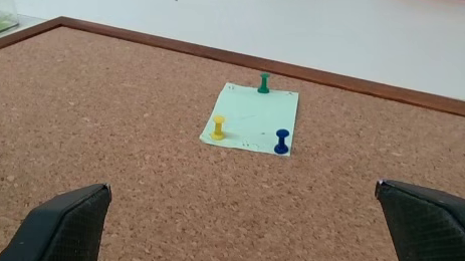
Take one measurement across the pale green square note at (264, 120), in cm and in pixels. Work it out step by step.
Real size ≈ 5.0 cm
Edge pixels: (212, 113), (293, 124)
Apparent size = √((293 - 212)² + (124 - 113)²) = 82 px
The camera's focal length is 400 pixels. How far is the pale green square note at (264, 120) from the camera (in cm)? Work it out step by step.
Depth = focal length · real size / apparent size = 400 · 5.0 / 82 = 24.4 cm
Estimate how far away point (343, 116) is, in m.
0.247
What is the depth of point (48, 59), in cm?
32.7
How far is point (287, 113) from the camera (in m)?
0.248
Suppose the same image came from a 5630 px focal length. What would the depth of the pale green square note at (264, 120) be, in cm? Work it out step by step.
Depth = focal length · real size / apparent size = 5630 · 5.0 / 82 = 343.3 cm
